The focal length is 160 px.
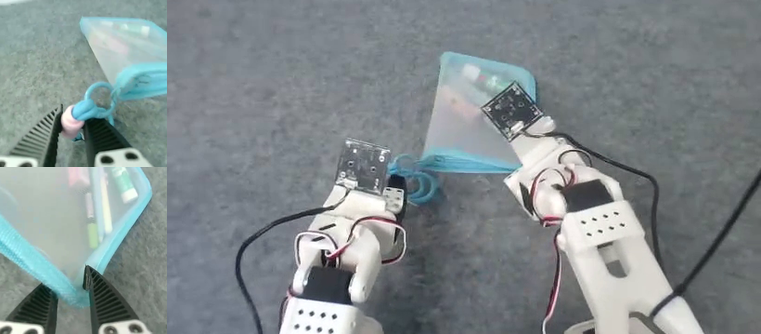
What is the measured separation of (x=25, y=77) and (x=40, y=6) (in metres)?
0.17

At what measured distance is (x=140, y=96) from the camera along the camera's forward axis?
193 mm

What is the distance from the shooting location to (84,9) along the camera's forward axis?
289 mm

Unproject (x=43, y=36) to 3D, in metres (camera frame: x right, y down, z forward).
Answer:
(-0.069, -0.081, 0.270)

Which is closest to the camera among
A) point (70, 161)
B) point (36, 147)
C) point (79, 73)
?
point (36, 147)

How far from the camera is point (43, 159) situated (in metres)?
0.07

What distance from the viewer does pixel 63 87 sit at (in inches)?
8.48

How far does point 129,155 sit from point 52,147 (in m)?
0.04

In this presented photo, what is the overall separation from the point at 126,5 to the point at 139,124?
0.681 ft

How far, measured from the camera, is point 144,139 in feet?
0.56

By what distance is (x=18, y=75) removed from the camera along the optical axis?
236 mm

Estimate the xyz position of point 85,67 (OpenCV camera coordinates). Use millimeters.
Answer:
(3, -23, 226)

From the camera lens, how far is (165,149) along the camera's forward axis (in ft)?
0.54

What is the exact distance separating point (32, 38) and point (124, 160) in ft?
0.83

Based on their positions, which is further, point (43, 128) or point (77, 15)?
point (77, 15)

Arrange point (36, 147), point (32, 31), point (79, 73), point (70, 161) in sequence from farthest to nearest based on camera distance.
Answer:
point (32, 31), point (79, 73), point (70, 161), point (36, 147)

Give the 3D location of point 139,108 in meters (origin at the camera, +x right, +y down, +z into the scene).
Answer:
(0.068, 0.029, 0.188)

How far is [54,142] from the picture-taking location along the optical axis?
0.10 m

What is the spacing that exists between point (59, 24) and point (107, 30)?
88mm

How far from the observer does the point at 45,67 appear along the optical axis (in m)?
0.24

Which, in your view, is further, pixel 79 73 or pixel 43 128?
pixel 79 73

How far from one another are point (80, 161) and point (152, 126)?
0.09 m
